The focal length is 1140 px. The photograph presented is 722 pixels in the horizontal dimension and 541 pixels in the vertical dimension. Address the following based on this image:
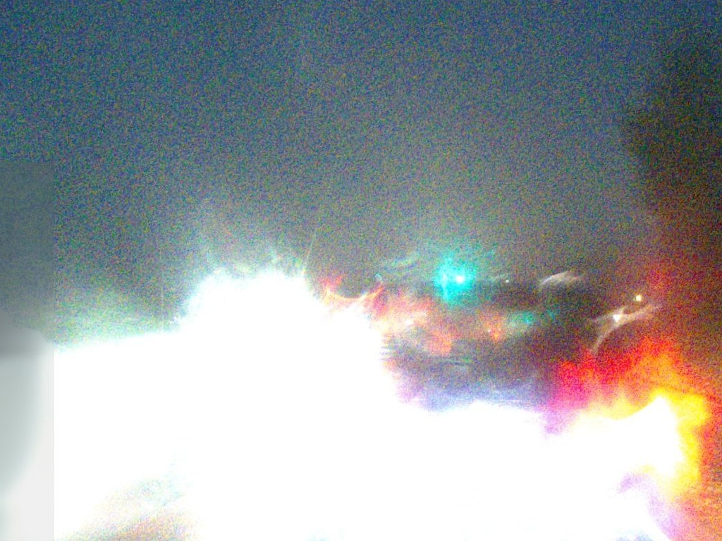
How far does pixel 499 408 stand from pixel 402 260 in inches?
31.7

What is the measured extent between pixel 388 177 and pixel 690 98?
110 feet

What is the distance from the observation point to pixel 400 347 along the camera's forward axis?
5.32 metres

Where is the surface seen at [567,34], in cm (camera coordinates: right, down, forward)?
(90, -98, 493)

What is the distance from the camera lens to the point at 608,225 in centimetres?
532

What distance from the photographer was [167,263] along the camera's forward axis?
2808 cm

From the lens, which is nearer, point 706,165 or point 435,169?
point 435,169

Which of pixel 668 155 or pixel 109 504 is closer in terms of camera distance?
pixel 109 504

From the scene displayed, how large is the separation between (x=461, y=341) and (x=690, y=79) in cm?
3357

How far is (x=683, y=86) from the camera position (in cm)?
3662

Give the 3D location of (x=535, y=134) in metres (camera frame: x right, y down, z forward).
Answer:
(0.80, -0.60, 5.22)

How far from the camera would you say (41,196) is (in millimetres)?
30901

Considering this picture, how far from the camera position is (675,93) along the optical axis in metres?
35.8

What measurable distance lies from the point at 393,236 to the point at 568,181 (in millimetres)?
861

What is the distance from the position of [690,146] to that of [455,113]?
108ft

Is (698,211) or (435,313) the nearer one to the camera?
(435,313)

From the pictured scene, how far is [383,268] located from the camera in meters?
5.41

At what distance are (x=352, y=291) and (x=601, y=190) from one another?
4.19 ft

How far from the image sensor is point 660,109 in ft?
120

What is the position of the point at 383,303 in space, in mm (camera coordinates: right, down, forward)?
(106, 148, 5409)

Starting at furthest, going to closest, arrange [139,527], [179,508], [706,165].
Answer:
[706,165] → [179,508] → [139,527]

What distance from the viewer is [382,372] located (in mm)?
5297

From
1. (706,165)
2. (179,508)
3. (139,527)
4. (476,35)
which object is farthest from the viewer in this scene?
(706,165)
